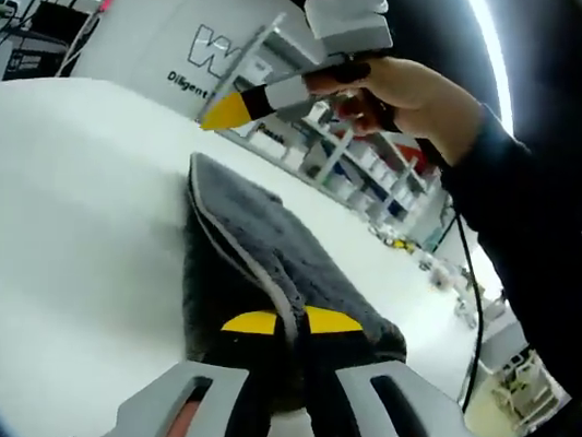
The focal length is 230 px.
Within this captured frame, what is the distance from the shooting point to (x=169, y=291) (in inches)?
5.12

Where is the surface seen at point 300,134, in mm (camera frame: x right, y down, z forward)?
(138, -1155, 3072)

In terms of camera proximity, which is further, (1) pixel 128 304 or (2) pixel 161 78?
(2) pixel 161 78

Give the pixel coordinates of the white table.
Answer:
(55, 196)

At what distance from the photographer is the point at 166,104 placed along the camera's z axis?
81.92 inches

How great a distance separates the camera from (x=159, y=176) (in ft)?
0.858

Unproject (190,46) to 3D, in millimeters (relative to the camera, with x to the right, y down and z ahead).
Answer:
(-1100, -1864, 1840)

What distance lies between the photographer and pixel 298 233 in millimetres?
284

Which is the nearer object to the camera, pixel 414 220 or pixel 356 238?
pixel 356 238

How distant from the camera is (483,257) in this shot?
13.251ft

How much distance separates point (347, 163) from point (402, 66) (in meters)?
3.804

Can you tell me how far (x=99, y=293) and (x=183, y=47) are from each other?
2763 millimetres

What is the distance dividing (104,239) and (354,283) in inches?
13.16

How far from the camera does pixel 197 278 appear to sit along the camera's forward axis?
15.6 cm

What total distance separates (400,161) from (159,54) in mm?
3779

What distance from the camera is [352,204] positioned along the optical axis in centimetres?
346.0

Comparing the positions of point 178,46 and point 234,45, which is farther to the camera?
point 234,45

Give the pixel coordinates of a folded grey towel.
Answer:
[251, 256]

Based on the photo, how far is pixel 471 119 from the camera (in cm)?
13.0
